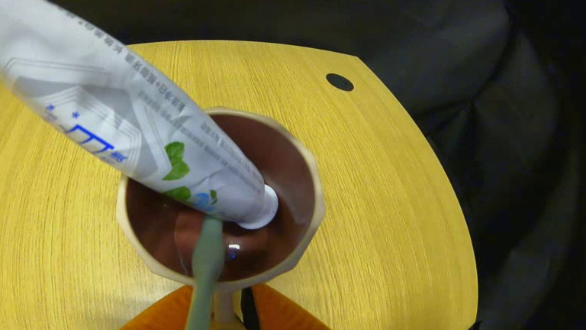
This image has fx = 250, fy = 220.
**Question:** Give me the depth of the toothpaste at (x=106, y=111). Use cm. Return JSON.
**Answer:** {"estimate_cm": 4.9}

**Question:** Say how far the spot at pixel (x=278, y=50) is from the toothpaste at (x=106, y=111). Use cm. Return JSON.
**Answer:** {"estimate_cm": 49.5}

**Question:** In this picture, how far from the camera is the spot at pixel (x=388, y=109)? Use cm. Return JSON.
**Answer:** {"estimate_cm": 53.8}

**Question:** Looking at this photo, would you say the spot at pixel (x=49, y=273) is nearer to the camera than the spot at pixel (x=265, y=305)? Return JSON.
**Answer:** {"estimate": false}

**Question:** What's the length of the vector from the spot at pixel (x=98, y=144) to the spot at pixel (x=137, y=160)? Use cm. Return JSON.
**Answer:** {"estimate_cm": 1.3}

